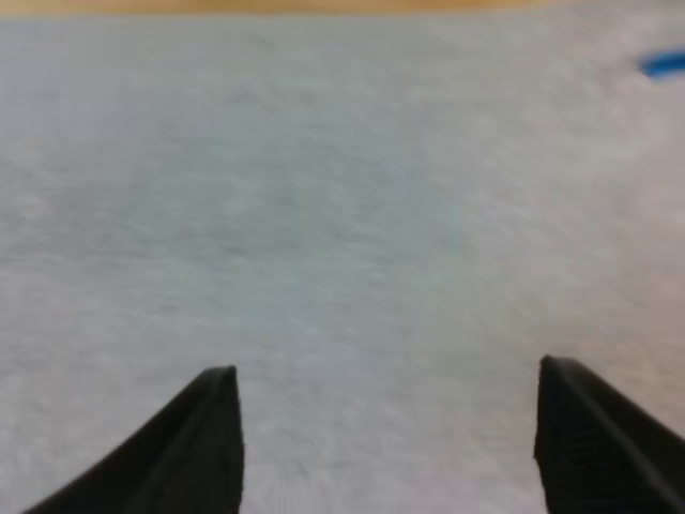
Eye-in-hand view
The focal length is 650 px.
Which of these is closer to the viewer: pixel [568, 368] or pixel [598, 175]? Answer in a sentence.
Of pixel [568, 368] and pixel [598, 175], nearest the camera position is pixel [568, 368].

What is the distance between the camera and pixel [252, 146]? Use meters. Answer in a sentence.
Along the camera's viewing axis, pixel [252, 146] is 0.421 m out.

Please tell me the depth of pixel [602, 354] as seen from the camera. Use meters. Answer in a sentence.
In this image, the depth of pixel [602, 354] is roughly 0.348 m.

